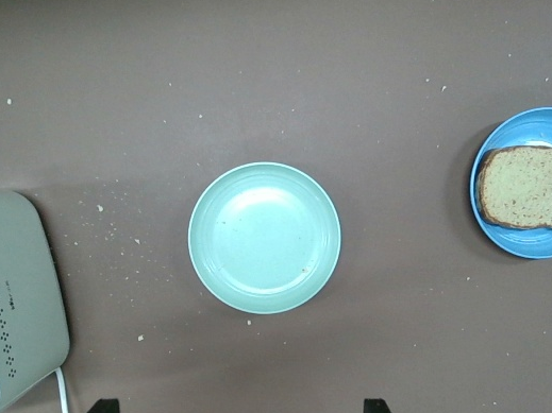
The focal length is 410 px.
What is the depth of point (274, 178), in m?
0.54
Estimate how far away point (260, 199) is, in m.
0.55
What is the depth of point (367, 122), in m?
0.55
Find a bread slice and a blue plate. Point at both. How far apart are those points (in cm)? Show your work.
Bread slice: at (527, 184), depth ≈ 54.1 cm
Blue plate: at (544, 125), depth ≈ 55.0 cm
Difference across the image ≈ 8.6 cm
Depth difference = 55.0 - 54.1 = 0.9 cm
Distance = sqrt(difference across the image^2 + depth difference^2) = sqrt(8.6^2 + 0.9^2) = 8.6 cm
